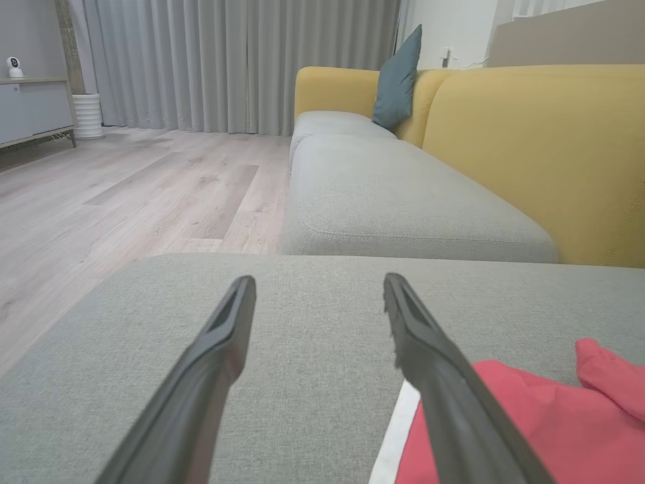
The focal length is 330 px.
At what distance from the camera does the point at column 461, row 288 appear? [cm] 39.4 cm
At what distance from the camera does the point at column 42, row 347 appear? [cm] 28.8 cm
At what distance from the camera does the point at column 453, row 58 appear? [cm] 203.9 cm
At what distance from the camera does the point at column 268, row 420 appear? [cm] 22.4 cm
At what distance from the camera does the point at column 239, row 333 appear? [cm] 8.4 cm
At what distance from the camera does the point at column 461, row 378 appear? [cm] 6.7 cm
